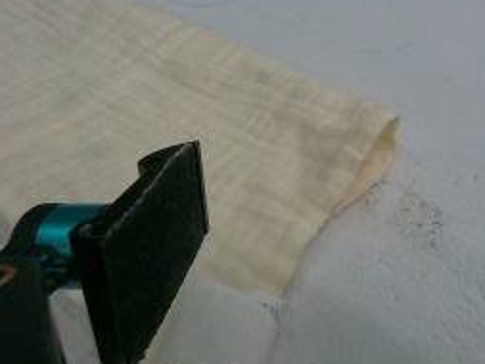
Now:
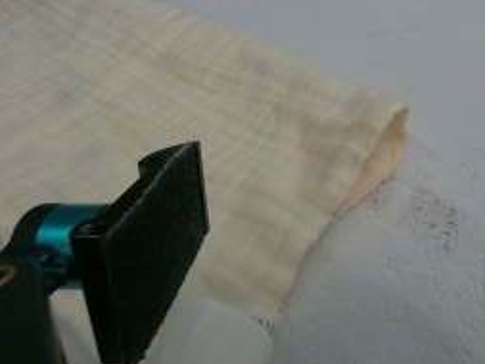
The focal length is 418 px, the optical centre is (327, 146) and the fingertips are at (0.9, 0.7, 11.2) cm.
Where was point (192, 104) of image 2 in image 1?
[195, 108]
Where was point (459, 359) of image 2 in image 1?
[444, 342]
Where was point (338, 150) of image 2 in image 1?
[335, 153]
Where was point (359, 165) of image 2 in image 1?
[355, 167]
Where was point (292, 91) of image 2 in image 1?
[291, 99]
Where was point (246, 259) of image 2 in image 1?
[250, 250]
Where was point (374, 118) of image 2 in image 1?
[369, 125]
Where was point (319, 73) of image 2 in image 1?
[317, 84]
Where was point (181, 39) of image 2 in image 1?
[183, 48]
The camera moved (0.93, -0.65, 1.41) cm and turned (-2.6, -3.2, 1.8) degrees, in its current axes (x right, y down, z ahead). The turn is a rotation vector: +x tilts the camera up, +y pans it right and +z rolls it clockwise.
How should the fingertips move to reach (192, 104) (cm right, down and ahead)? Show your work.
Match in image 1: (195, 108)
Lens distortion: small
Corrected for the turn = (195, 108) rotated by (2.6, 3.2, -1.8) degrees = (218, 93)
Parallax in x = 218 − 192 = 26 px
Pixels from centre = 218 − 327 = -109 px
Depth = (focal length × move right − pixels from centre × move ahead) ÷ parallax = (418 × 0.93 − (-109) × 1.41) ÷ 26 = (388.74 − (-153.69)) ÷ 26 = 542.43 ÷ 26 = 20.9 cm
Right of the camera = (x − centre x) × depth ÷ focal length = (192 − 327) × 20.9 ÷ 418 = -6.8 cm
Down from the camera = (y − centre y) × depth ÷ focal length = (104 − 146) × 20.9 ÷ 418 = -2.1 cm
From the fingertips = (right, down, depth) − fingertips = (-6.8, -2.1, 20.9) − (0.9, 0.7, 11.2) = (-7.7, -2.8, 9.7) cm
Would the fingertips close on that exact spot? no
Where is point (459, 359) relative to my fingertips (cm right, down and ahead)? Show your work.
Match in image 1: (444, 342)
Lens distortion: small
Corrected for the turn = (444, 342) rotated by (2.6, 3.2, -1.8) degrees = (473, 318)
Parallax in y = 318 − 359 = -41 px
Pixels from centre = 318 − 146 = 172 px
Depth = (focal length × move down − pixels from centre × move ahead) ÷ parallax = (418 × (-0.65) − 172 × 1.41) ÷ (-41) = (-271.7 − 242.52) ÷ (-41) = -514.22 ÷ (-41) = 12.5 cm
Right of the camera = (x − centre x) × depth ÷ focal length = (459 − 327) × 12.5 ÷ 418 = 3.9 cm
Down from the camera = (y − centre y) × depth ÷ focal length = (359 − 146) × 12.5 ÷ 418 = 6.4 cm
From the fingertips = (right, down, depth) − fingertips = (3.9, 6.4, 12.5) − (0.9, 0.7, 11.2) = (3.0, 5.7, 1.3) cm
Would the fingertips close on that exact spot? no
